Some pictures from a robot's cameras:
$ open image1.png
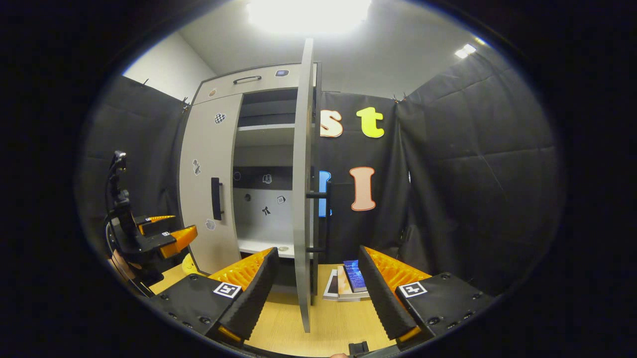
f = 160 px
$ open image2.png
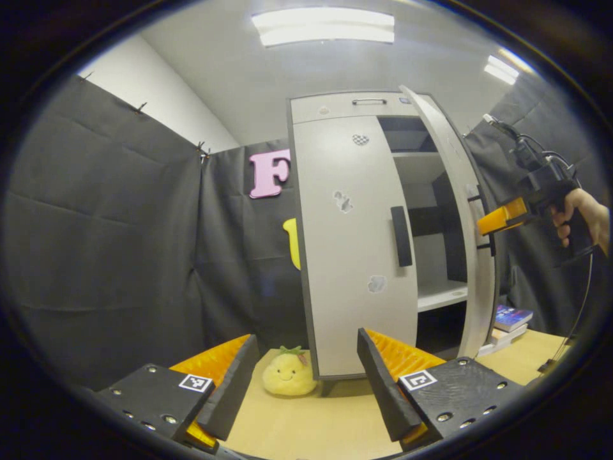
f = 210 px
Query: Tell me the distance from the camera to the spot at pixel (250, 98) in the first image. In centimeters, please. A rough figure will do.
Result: around 19 centimetres
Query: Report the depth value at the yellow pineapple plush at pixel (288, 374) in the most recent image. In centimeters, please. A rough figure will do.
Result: around 52 centimetres
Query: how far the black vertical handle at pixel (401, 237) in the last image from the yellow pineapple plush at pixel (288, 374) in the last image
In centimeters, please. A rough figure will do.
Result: around 60 centimetres
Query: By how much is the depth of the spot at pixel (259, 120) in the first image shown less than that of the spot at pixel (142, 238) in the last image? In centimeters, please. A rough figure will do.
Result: 44 centimetres
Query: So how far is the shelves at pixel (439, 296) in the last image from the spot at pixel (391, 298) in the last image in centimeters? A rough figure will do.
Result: around 21 centimetres
